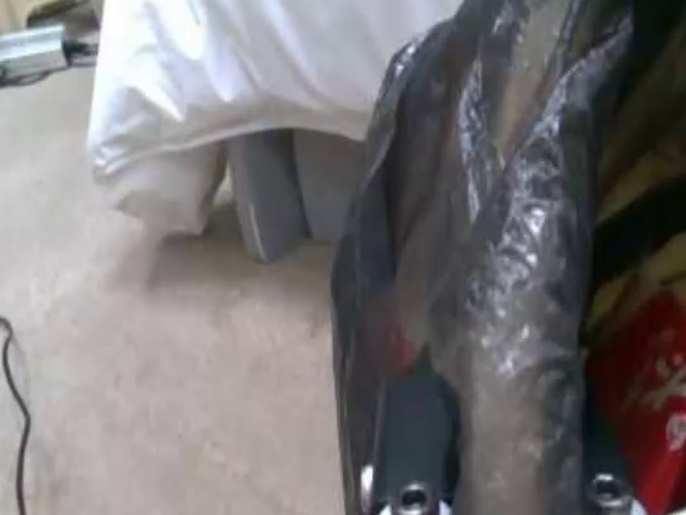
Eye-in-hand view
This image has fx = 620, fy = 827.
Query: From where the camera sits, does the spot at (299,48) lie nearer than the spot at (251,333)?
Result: Yep
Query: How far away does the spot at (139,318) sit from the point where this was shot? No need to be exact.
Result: 99 cm
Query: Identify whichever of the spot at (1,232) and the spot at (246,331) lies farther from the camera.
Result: The spot at (1,232)
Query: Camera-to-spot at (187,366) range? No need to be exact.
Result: 89 cm
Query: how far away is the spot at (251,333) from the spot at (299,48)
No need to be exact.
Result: 32 cm
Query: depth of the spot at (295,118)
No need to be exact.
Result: 88 cm
